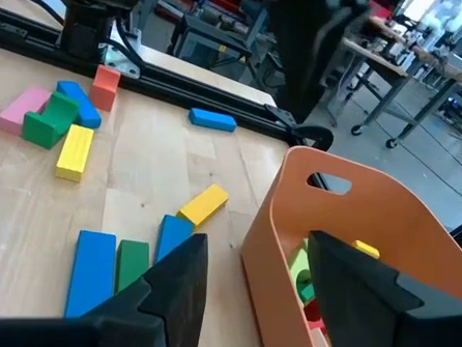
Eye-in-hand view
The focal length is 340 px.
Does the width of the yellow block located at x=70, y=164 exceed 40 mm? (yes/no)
No.
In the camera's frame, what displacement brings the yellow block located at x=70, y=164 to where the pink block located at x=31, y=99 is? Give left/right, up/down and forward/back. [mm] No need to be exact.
60 to the left / 71 up / 40 forward
